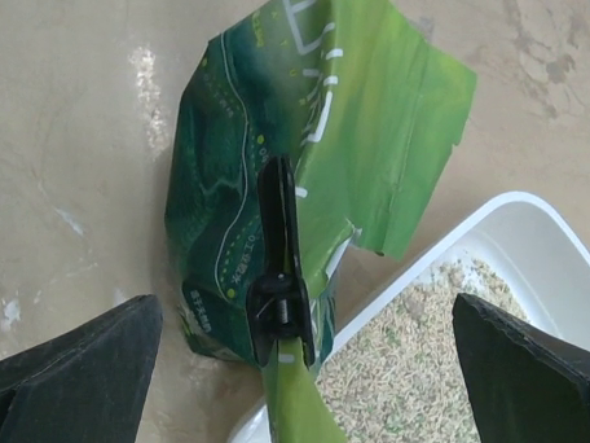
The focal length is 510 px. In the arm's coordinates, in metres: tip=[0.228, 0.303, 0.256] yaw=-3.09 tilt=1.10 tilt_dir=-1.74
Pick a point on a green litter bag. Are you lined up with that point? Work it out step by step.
Green litter bag: at (324, 79)
Going straight down, the gripper lands at: (269, 309)
Error right in the picture ≈ 0.023 m
Error up in the picture ≈ 0.094 m
Picture right, in the arm's axes = (cos(yaw), sin(yaw)) = (cos(-3.09), sin(-3.09)) = (-0.999, -0.052)
Picture up, in the arm's axes = (-sin(yaw), cos(yaw)) = (0.052, -0.999)
Move = error right × picture right + error up × picture up = 0.023 × (-0.999, -0.052) + 0.094 × (0.052, -0.999) = (-0.018, -0.095) m
Goal = tip + move = (0.228, 0.303) + (-0.018, -0.095) = (0.210, 0.208) m
Length of the move = √((-0.018)² + (-0.095)²) = 0.097 m
Lined up (within 0.02 m)? 0.097 ≥ 0.02, so no
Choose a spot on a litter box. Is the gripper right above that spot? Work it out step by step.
Litter box: at (516, 235)
Going straight down, the gripper lands at: (269, 309)
Error right in the picture ≈ 0.277 m
Error up in the picture ≈ 0.076 m
Picture right, in the arm's axes = (cos(yaw), sin(yaw)) = (cos(-3.09), sin(-3.09)) = (-0.999, -0.052)
Picture up, in the arm's axes = (-sin(yaw), cos(yaw)) = (0.052, -0.999)
Move = error right × picture right + error up × picture up = 0.277 × (-0.999, -0.052) + 0.076 × (0.052, -0.999) = (-0.273, -0.090) m
Goal = tip + move = (0.228, 0.303) + (-0.273, -0.090) = (-0.045, 0.213) m
Length of the move = √((-0.273)² + (-0.090)²) = 0.287 m
Lined up (within 0.02 m)? 0.287 ≥ 0.02, so no
